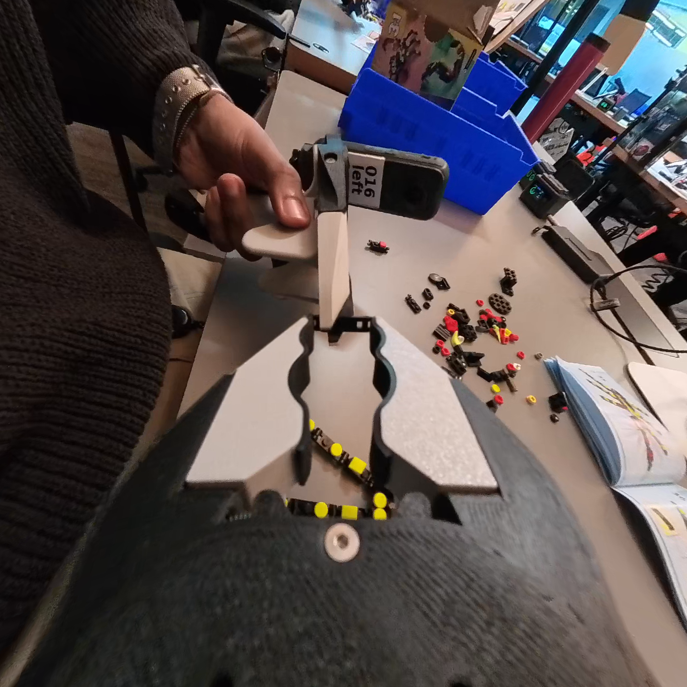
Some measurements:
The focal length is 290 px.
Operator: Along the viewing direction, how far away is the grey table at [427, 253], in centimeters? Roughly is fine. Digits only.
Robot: 38
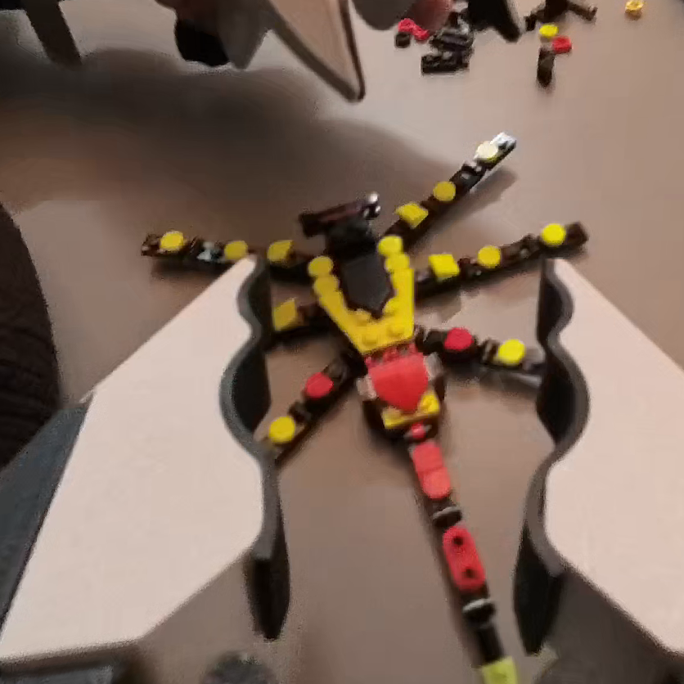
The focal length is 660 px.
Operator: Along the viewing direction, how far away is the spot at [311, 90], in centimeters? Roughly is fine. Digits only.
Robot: 30
